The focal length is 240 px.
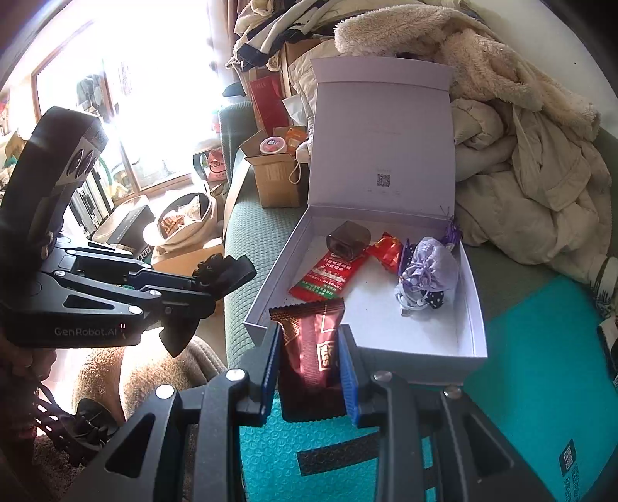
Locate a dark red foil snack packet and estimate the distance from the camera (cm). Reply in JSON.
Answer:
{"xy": [311, 340], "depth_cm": 11.8}

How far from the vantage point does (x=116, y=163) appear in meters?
1.631

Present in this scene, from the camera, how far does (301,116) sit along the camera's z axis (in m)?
0.489

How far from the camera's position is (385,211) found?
335 mm

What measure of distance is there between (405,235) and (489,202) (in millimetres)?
171

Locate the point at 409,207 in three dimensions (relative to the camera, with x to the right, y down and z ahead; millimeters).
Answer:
(151, -86, 324)

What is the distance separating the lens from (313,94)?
16.12 inches

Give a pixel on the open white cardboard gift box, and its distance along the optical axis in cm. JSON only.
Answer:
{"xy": [421, 363], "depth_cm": 17.5}

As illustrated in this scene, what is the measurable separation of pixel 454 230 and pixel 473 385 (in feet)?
0.676

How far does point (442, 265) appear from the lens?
0.230 meters

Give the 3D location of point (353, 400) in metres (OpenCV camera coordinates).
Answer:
(0.016, 0.046, 0.071)

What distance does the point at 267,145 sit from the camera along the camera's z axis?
44.1 centimetres

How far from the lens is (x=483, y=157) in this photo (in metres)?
0.289

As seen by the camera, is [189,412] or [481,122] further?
[481,122]

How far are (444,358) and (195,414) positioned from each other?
0.183 metres

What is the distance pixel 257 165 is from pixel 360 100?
0.738ft

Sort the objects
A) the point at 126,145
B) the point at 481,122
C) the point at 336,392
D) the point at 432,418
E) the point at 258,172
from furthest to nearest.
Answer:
1. the point at 126,145
2. the point at 258,172
3. the point at 481,122
4. the point at 336,392
5. the point at 432,418

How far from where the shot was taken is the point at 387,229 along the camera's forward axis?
352mm

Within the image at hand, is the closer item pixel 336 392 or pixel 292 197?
pixel 336 392

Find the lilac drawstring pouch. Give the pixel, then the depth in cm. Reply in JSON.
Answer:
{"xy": [433, 263], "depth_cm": 23.0}
